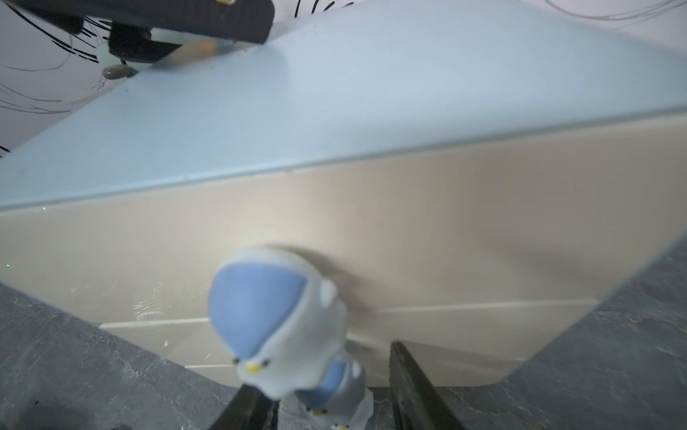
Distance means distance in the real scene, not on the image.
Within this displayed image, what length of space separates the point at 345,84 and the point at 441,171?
3.1 cm

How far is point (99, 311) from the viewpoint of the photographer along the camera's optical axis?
82 mm

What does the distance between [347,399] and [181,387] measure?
16.1 cm

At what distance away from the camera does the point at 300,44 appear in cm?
8.6

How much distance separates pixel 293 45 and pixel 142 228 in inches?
2.95

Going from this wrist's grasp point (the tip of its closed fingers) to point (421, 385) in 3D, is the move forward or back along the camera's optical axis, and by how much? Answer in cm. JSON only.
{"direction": "back", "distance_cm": 2.4}

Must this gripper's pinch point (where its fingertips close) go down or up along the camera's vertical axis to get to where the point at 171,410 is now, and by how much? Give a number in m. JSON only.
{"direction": "down", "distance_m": 0.077}

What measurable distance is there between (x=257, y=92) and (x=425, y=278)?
6.2cm

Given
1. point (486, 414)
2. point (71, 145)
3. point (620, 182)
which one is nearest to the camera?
point (620, 182)

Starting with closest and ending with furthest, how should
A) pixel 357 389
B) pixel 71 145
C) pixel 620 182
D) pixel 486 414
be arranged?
pixel 620 182 < pixel 71 145 < pixel 357 389 < pixel 486 414

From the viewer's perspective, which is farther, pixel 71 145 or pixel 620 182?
pixel 71 145

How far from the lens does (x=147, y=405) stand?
173 millimetres

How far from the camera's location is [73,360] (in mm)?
205

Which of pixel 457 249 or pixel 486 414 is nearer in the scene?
pixel 457 249

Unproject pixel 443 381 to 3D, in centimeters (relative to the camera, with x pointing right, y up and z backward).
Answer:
(5.9, -8.6, -13.2)

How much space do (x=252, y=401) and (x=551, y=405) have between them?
169 mm

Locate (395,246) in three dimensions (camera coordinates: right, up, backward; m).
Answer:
(0.013, -0.007, -0.052)

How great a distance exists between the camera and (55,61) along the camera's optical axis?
0.42 metres

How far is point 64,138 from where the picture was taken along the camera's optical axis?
0.07 m

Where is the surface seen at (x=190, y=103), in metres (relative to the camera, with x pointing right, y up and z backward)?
(-0.041, 0.029, -0.068)

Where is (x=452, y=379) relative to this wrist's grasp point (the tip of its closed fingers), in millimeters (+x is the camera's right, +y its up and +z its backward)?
(61, -32, -33)

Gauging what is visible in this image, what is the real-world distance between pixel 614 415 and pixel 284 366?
19.3cm

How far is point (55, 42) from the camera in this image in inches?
16.46

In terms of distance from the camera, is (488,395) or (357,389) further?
(488,395)

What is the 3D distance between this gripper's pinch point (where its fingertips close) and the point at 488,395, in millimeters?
113

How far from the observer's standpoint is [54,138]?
2.76 inches

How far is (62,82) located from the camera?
17.13 inches
